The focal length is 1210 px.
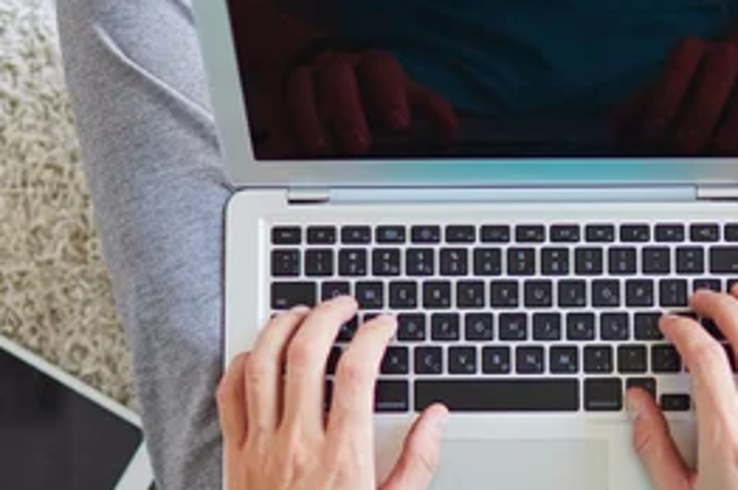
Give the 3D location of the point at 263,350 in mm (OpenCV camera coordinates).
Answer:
(-63, 64, 743)

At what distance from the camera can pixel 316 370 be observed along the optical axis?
28.7 inches

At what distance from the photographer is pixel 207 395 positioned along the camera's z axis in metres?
0.79

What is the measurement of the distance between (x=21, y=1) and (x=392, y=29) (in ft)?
1.82

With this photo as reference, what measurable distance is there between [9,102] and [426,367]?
0.53 metres

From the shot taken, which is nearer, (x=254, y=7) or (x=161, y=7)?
(x=254, y=7)

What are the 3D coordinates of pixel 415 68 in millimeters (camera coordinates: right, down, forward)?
(26, -97, 680)

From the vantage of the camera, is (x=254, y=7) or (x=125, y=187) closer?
(x=254, y=7)

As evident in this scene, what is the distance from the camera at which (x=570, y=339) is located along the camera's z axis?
2.42ft

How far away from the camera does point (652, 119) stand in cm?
68

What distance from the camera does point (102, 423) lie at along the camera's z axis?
1.03 meters

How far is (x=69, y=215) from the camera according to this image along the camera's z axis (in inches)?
42.4

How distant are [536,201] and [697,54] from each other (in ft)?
0.48

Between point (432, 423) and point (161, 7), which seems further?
point (161, 7)

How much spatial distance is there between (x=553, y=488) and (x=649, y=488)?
0.06 meters

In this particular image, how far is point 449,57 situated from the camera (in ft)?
2.19

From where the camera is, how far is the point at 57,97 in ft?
3.61

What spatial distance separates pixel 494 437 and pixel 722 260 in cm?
18

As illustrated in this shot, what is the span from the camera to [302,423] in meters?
0.73

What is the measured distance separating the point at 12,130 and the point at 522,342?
21.8 inches

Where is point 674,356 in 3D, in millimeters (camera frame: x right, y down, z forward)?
(186, 68, 724)
